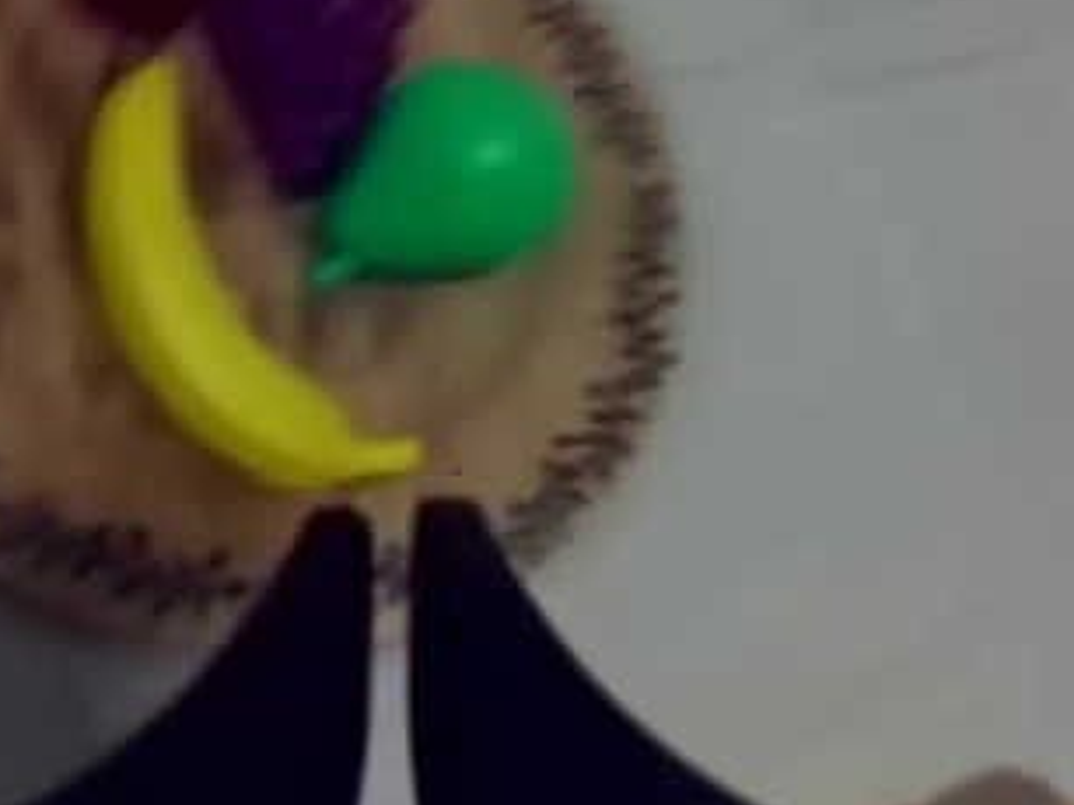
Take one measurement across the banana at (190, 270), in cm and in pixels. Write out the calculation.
Actual size ~ 12.6 cm
Endpoints: (94, 119), (327, 485)
Size in the image = sqrt((327 - 94)**2 + (485 - 119)**2) = 434 px
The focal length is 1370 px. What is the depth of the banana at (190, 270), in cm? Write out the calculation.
Depth = focal length * actual size / size in the image = 1370 * 12.6 / 434 = 39.8 cm
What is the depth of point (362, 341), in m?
0.42
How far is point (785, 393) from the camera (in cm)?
47.5
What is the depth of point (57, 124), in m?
0.41
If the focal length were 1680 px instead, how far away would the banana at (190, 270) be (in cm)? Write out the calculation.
Depth = focal length * actual size / size in the image = 1680 * 12.6 / 434 = 48.8 cm
